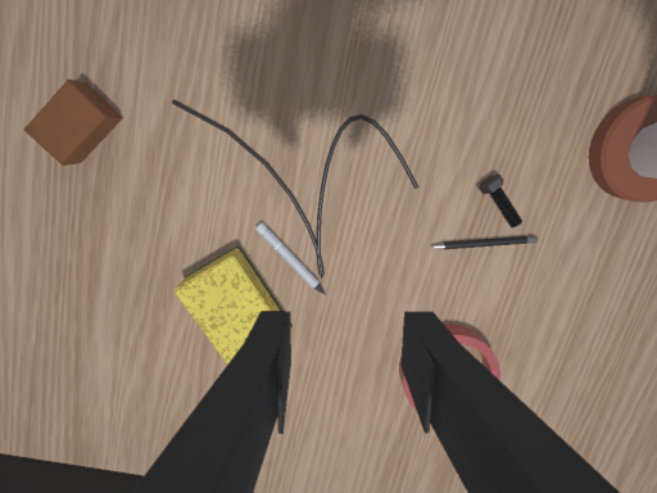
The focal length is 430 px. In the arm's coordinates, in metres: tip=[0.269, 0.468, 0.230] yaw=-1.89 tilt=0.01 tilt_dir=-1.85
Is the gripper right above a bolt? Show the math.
Bolt: at (501, 199)
Going straight down, the gripper lands at: (326, 207)
Gap right in the picture ≈ 0.152 m
Gap up in the picture ≈ 0.010 m
Picture right, in the arm's axes = (cos(yaw), sin(yaw)) = (cos(-1.89), sin(-1.89)) = (-0.314, -0.949)
Picture up, in the arm's axes = (-sin(yaw), cos(yaw)) = (0.949, -0.314)
Move = gap right * picture right + gap up * picture up = 0.152 * (-0.314, -0.949) + 0.010 * (0.949, -0.314) = (-0.038, -0.147) m
Target = tip + move = (0.269, 0.468) + (-0.038, -0.147) = (0.231, 0.321) m
Distance to move = sqrt((-0.038)^2 + (-0.147)^2) = 0.152 m
Lined up (within 0.02 m)? 0.152 >= 0.02, so no
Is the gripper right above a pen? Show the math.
Pen: at (289, 257)
Going straight down, the gripper lands at: (326, 207)
Gap right in the picture ≈ -0.033 m
Gap up in the picture ≈ -0.044 m
Picture right, in the arm's axes = (cos(yaw), sin(yaw)) = (cos(-1.89), sin(-1.89)) = (-0.314, -0.949)
Picture up, in the arm's axes = (-sin(yaw), cos(yaw)) = (0.949, -0.314)
Move = gap right * picture right + gap up * picture up = -0.033 * (-0.314, -0.949) + (-0.044) * (0.949, -0.314) = (-0.031, 0.045) m
Target = tip + move = (0.269, 0.468) + (-0.031, 0.045) = (0.238, 0.513) m
Distance to move = sqrt((-0.031)^2 + 0.045^2) = 0.055 m
Lined up (within 0.02 m)? 0.055 >= 0.02, so no
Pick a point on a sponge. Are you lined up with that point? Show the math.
Sponge: at (226, 299)
Going straight down, the gripper lands at: (326, 207)
Gap right in the picture ≈ -0.086 m
Gap up in the picture ≈ -0.075 m
Picture right, in the arm's axes = (cos(yaw), sin(yaw)) = (cos(-1.89), sin(-1.89)) = (-0.314, -0.949)
Picture up, in the arm's axes = (-sin(yaw), cos(yaw)) = (0.949, -0.314)
Move = gap right * picture right + gap up * picture up = -0.086 * (-0.314, -0.949) + (-0.075) * (0.949, -0.314) = (-0.044, 0.105) m
Target = tip + move = (0.269, 0.468) + (-0.044, 0.105) = (0.225, 0.573) m
Distance to move = sqrt((-0.044)^2 + 0.105^2) = 0.114 m
Lined up (within 0.02 m)? 0.114 >= 0.02, so no
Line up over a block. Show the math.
Block: at (73, 122)
Going straight down, the gripper lands at: (326, 207)
Gap right in the picture ≈ -0.197 m
Gap up in the picture ≈ 0.072 m
Picture right, in the arm's axes = (cos(yaw), sin(yaw)) = (cos(-1.89), sin(-1.89)) = (-0.314, -0.949)
Picture up, in the arm's axes = (-sin(yaw), cos(yaw)) = (0.949, -0.314)
Move = gap right * picture right + gap up * picture up = -0.197 * (-0.314, -0.949) + 0.072 * (0.949, -0.314) = (0.130, 0.164) m
Target = tip + move = (0.269, 0.468) + (0.130, 0.164) = (0.399, 0.632) m
Distance to move = sqrt(0.130^2 + 0.164^2) = 0.209 m
Already lined up (within 0.02 m)? 0.209 >= 0.02, so no
